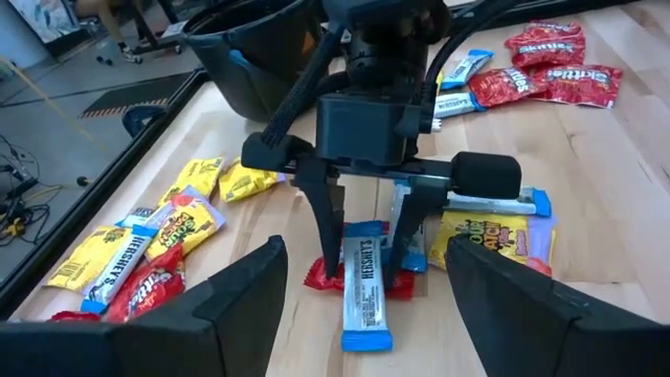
**Question:** How far apart are point <159, 259> and the red packet at pixel <317, 276> in real space, point to point?
**Answer:** Around 0.16 meters.

**Question:** Depth to the red packet at pixel <317, 276>, please.
**Answer:** 0.26 meters.

**Question:** I need the depth offset of point <141, 94> relative to point <159, 259>, please.
**Answer:** Point <141, 94> sits 2.78 meters further back.

**Question:** What's the distance to point <139, 180> from the camera position?
**Answer:** It's 0.45 meters away.

**Question:** What is the distance between the camera and point <52, 69>?
**Answer:** The camera is 4.46 meters from point <52, 69>.

**Question:** How far into the scene is point <527, 122>, counting from the camera?
**Answer:** About 0.34 meters.

**Question:** Point <99, 111> — depth?
**Answer:** Looks like 3.07 meters.

**Question:** Report the point-to-point distance between point <52, 69> and point <99, 111>.
**Answer:** Approximately 2.30 meters.

